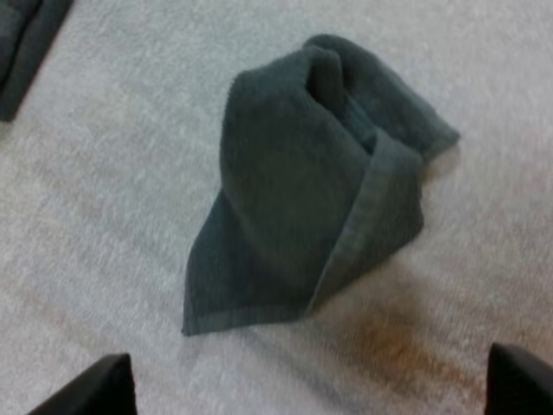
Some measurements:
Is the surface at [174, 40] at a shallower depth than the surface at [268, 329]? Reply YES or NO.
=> NO
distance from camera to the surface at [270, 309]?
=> Around 36.9 centimetres
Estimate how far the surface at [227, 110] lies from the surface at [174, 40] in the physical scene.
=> Around 8.7 centimetres
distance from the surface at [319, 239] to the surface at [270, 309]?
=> Around 6.1 centimetres
